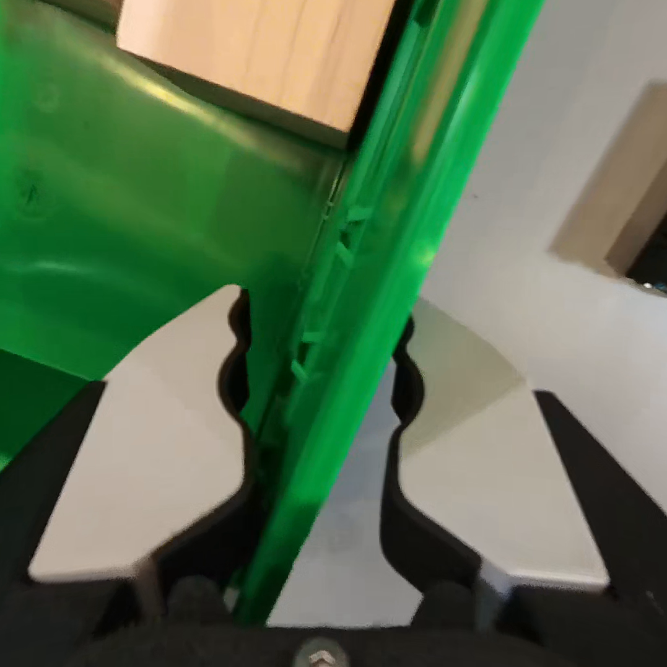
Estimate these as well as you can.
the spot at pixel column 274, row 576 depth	8.6 centimetres
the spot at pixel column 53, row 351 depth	16.9 centimetres
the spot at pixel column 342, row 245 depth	10.0 centimetres
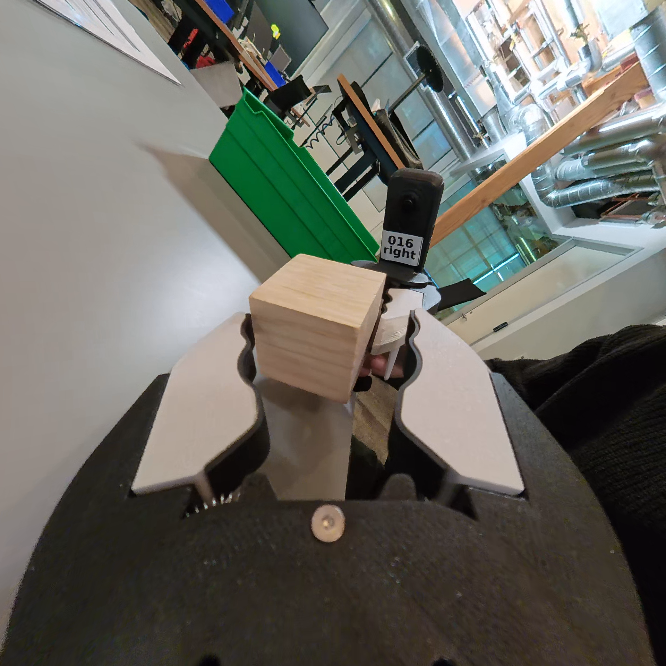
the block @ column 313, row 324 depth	12.1 centimetres
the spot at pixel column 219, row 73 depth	252.4 centimetres
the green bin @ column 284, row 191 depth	39.2 centimetres
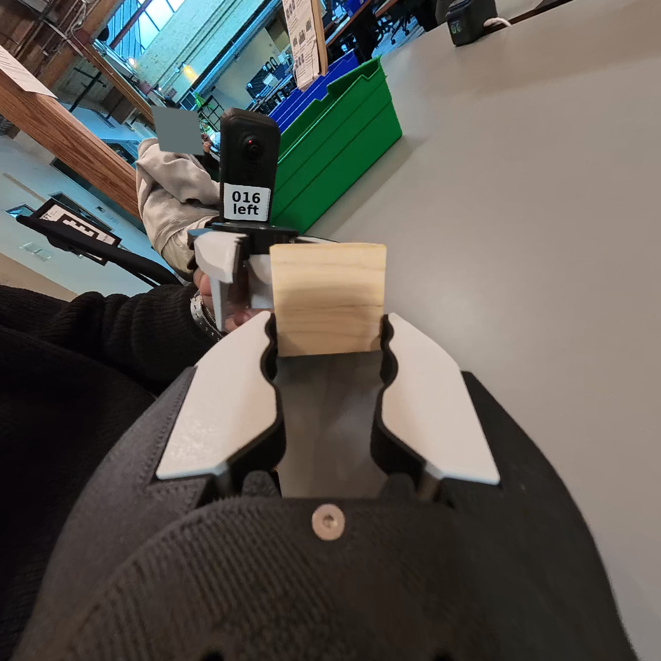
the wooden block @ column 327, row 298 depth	12.6 centimetres
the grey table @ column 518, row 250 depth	19.7 centimetres
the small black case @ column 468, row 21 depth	46.0 centimetres
